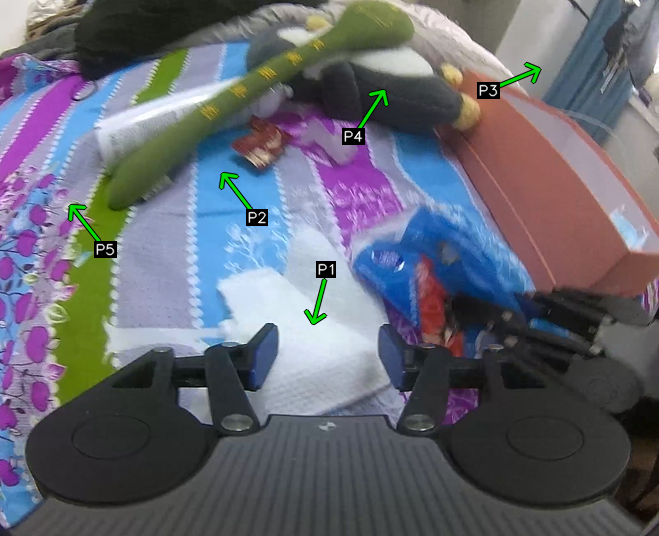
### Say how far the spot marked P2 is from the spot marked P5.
0.155 meters

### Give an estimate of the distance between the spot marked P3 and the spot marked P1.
2.476 meters

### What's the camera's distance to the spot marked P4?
0.328 meters

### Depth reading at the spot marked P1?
0.195 meters

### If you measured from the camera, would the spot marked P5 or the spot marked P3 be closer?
The spot marked P5

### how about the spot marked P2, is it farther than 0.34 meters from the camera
No

